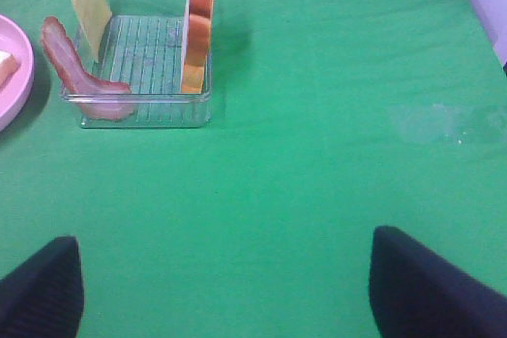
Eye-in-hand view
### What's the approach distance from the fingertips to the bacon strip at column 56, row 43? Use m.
0.323 metres.

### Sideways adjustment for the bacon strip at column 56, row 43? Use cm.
Left: 13.5 centimetres.

